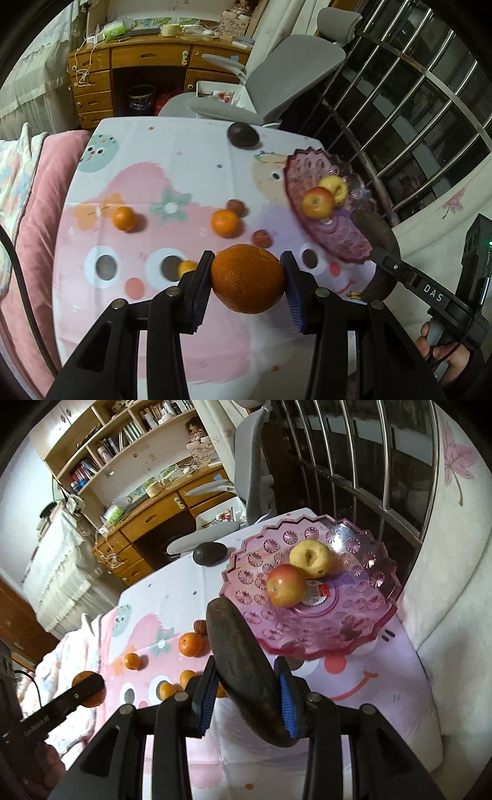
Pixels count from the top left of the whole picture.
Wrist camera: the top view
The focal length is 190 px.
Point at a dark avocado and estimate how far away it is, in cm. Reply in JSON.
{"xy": [243, 134], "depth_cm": 39.7}
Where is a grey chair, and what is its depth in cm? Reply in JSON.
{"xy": [277, 80], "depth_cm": 59.8}
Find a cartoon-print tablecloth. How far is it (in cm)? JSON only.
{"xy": [147, 185], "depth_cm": 31.5}
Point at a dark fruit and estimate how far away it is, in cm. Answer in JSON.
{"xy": [377, 229], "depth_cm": 19.0}
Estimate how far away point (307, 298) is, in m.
0.072
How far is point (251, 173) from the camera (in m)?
0.402
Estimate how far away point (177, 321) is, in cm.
6.1
